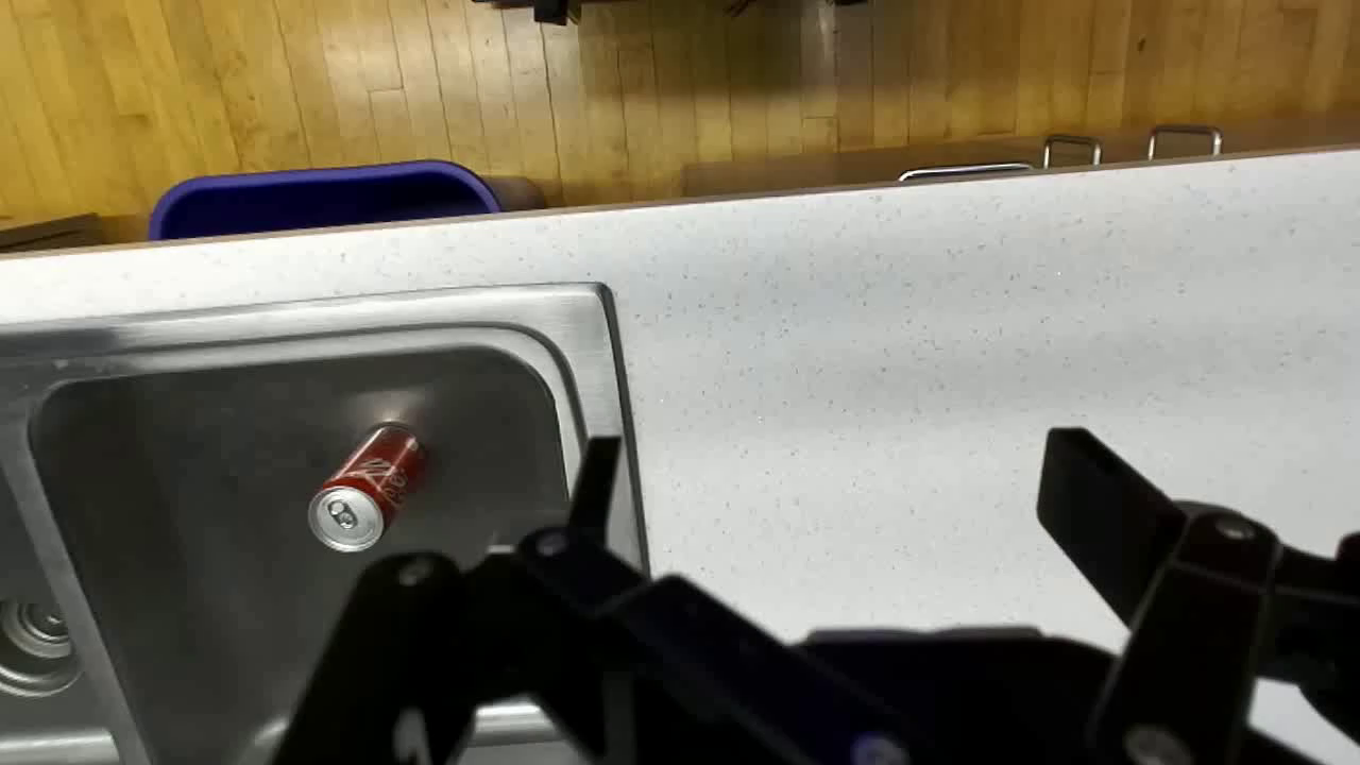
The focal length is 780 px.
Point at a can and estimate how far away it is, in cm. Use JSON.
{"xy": [361, 495], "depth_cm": 55.8}
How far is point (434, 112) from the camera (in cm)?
122.8
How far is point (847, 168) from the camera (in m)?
1.210
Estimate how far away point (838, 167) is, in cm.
121.3
